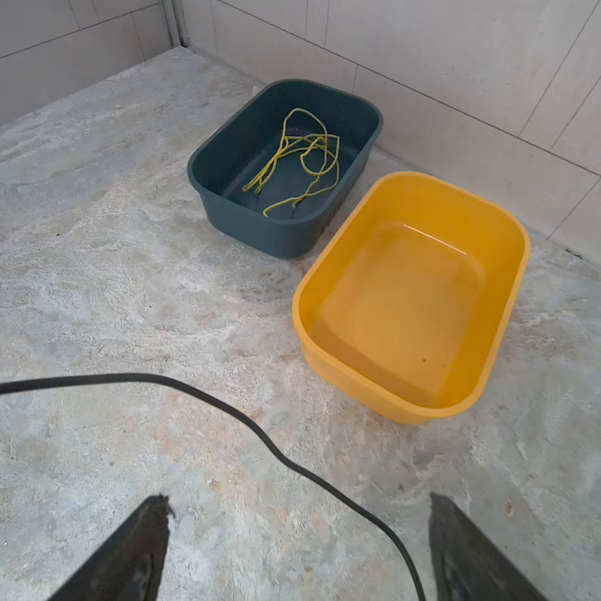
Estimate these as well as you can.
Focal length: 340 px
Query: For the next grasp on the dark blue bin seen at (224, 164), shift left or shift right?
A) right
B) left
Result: B
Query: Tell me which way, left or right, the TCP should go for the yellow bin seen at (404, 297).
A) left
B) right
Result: B
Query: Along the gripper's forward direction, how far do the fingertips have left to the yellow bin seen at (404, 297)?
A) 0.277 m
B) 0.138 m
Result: A
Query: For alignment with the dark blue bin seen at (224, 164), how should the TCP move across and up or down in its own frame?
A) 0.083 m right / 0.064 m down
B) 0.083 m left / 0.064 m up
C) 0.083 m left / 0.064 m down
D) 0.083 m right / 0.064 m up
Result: B
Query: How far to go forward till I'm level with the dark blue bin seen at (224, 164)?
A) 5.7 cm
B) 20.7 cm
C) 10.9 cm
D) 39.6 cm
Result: D
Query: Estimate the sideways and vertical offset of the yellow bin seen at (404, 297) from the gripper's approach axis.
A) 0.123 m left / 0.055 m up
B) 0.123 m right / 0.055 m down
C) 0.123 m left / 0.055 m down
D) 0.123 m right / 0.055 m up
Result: B
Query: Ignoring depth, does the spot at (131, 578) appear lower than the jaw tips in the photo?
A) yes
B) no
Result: A
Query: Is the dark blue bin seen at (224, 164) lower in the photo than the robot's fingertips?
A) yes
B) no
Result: B
